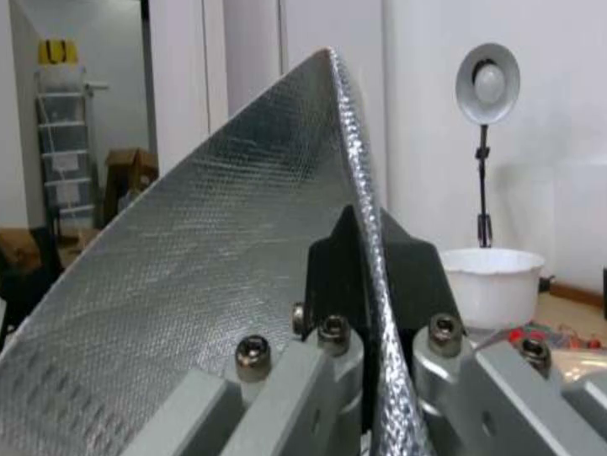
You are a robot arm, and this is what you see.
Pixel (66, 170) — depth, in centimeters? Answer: The depth is 356.0 centimeters.
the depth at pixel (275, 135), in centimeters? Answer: About 17.4 centimeters.
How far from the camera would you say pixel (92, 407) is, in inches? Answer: Maybe 7.1 inches.
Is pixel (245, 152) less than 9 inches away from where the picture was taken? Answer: yes
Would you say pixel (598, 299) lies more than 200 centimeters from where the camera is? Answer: no
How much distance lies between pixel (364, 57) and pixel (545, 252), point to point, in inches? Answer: It's about 33.9 inches.
